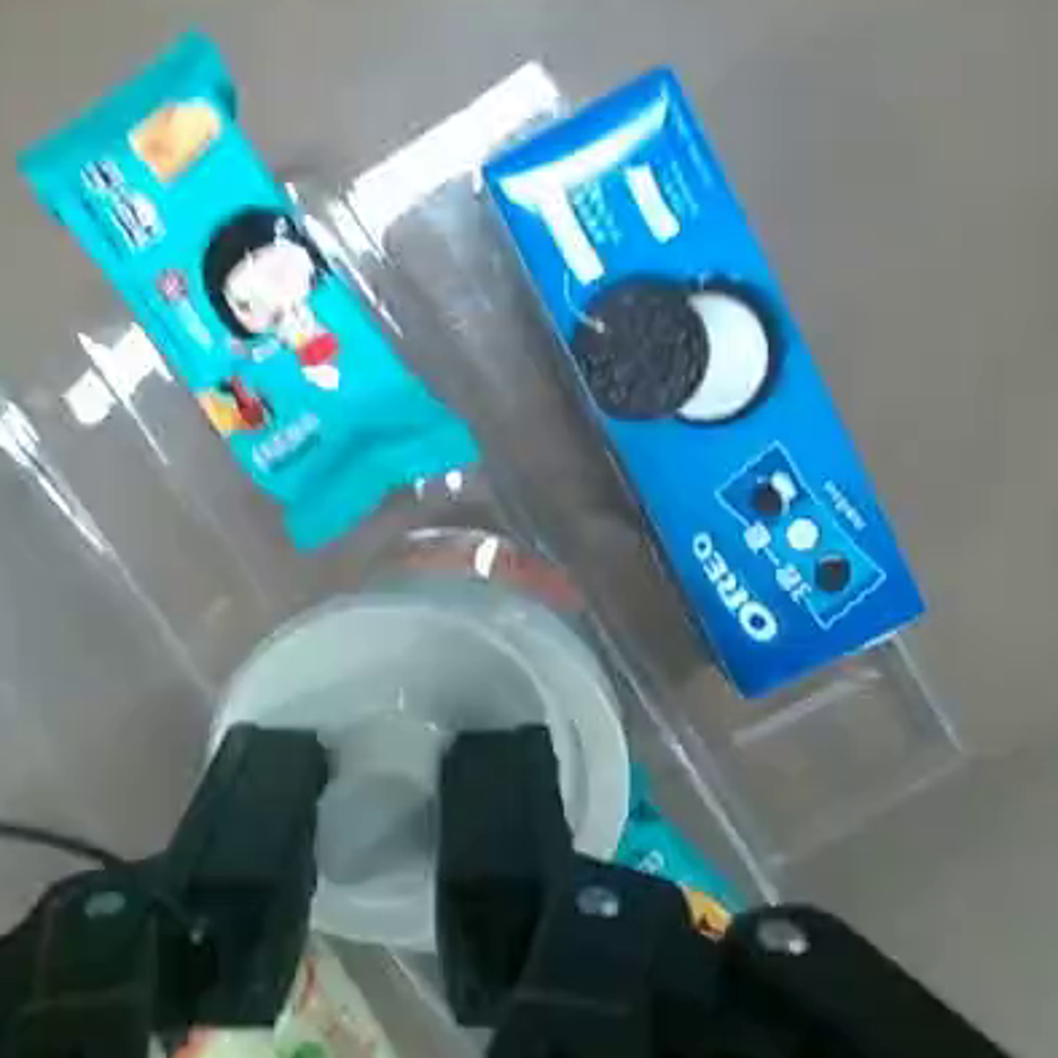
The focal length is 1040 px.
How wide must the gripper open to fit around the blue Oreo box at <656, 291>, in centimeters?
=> Just about 6.1 centimeters.
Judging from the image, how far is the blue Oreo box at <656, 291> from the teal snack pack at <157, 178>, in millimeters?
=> Around 136 millimeters.
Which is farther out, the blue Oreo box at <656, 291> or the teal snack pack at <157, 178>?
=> The blue Oreo box.
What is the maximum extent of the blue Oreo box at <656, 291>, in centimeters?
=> Maybe 17.3 centimeters.
